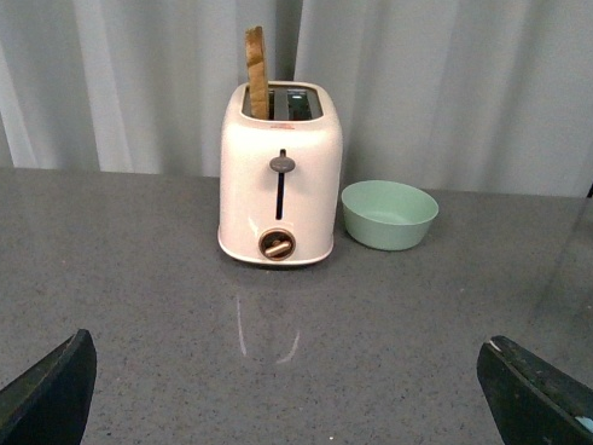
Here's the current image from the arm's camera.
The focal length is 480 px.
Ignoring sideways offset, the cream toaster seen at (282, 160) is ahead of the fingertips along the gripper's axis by 363 mm.
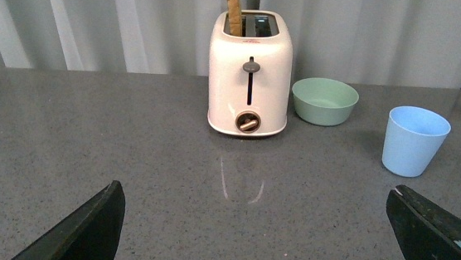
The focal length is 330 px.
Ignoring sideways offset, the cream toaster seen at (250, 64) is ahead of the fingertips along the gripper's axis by 363 mm.
